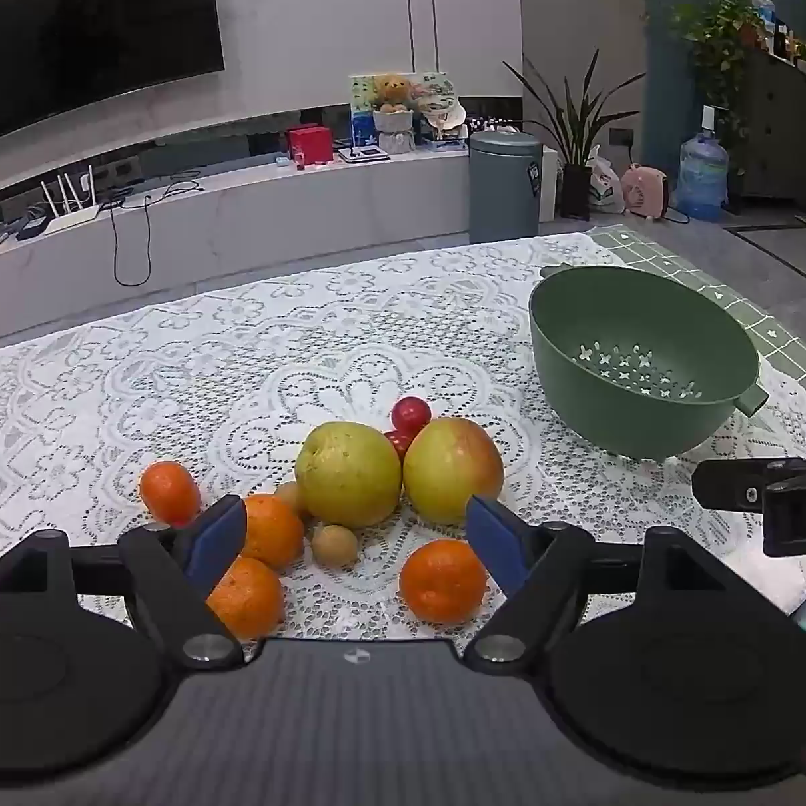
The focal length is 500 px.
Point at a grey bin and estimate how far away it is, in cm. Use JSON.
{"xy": [505, 187], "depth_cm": 148.0}
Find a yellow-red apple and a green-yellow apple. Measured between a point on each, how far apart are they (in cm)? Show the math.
Yellow-red apple: at (453, 470), depth ≈ 28.3 cm
Green-yellow apple: at (348, 465), depth ≈ 28.1 cm
Difference across the image ≈ 6.1 cm
Depth difference = 28.3 - 28.1 = 0.2 cm
Straight-line distance = √(difference across the image² + depth difference²) = √(6.1² + 0.2²) = 6.1 cm
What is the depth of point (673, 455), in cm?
33.1
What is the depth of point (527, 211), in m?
1.530
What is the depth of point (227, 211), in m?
1.511
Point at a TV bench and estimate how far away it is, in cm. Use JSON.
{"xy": [220, 220], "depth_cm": 152.1}
